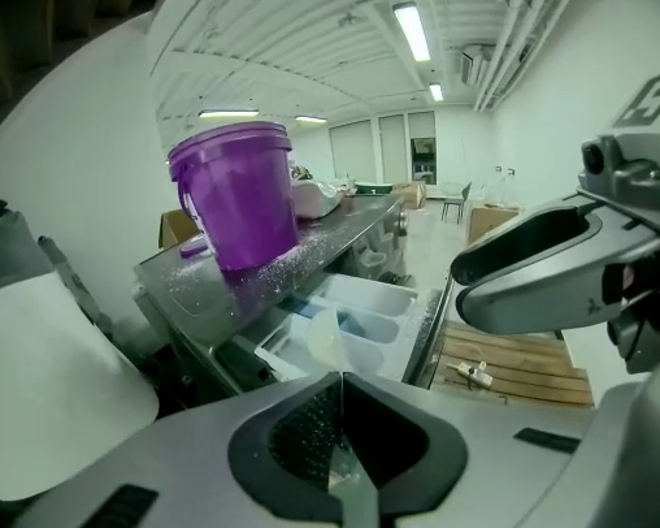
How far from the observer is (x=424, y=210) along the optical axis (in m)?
4.460

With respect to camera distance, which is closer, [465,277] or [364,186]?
[465,277]

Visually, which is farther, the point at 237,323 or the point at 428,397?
the point at 237,323

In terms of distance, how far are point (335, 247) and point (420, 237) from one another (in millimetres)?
3213

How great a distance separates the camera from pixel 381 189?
5.050m

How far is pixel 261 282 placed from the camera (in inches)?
7.91

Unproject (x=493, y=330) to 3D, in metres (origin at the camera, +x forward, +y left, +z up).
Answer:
(0.075, -0.079, -0.032)

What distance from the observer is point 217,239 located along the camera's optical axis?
225 millimetres

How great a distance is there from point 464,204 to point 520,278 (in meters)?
4.310

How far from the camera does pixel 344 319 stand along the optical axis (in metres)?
0.217

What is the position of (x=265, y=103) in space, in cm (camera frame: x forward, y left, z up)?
(329.8, 131.0, 325.0)

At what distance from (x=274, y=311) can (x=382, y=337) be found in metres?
0.111

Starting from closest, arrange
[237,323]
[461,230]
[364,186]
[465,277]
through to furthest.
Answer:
[465,277] < [237,323] < [461,230] < [364,186]

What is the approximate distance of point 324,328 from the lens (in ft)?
0.453

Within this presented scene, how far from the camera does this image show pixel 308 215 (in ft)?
1.395

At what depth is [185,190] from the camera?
0.640ft

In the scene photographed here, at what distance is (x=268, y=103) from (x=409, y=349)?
4799mm
